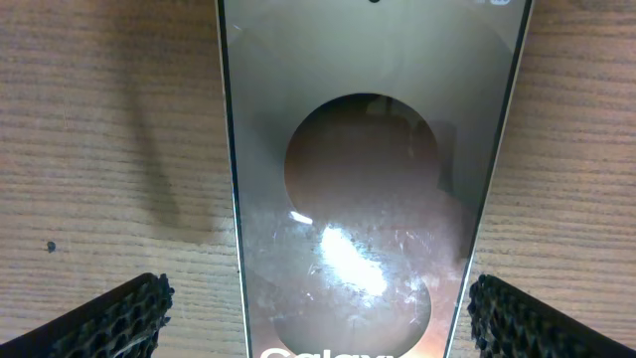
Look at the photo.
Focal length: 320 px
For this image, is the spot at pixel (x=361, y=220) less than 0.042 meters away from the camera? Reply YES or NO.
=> NO
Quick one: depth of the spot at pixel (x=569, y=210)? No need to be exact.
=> 0.11 meters, roughly.
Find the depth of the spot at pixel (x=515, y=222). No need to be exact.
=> Roughly 0.11 meters from the viewpoint.
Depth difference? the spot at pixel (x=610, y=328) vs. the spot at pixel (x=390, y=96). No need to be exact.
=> 0.04 meters.
